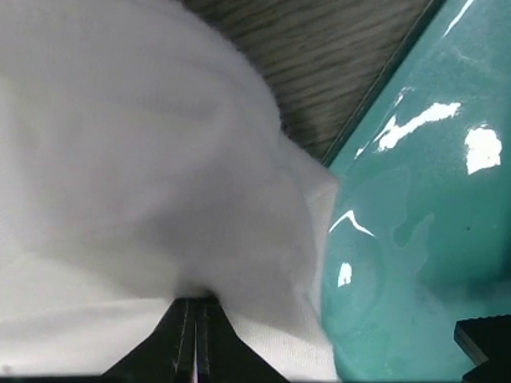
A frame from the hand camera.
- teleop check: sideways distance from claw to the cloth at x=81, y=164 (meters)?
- Left: 0.025 m
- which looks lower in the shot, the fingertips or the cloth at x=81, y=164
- The fingertips
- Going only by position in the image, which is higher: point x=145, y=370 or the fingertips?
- The fingertips
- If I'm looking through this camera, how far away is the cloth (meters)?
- 0.108 m
